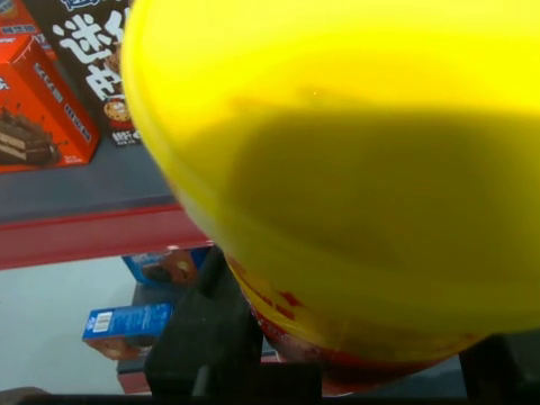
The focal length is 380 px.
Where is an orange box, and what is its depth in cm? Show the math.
Position in the image: (28, 129)
Edges: (20, 36), (32, 169)
Span in pixels = sqrt((32 - 20)^2 + (169 - 36)^2) = 134 px
True span ≈ 10.8 cm
Depth = focal length * true span / span in pixels = 380 * 10.8 / 134 = 30.6 cm
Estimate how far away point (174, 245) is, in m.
0.302
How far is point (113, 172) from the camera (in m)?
0.316
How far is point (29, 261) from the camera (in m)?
0.299
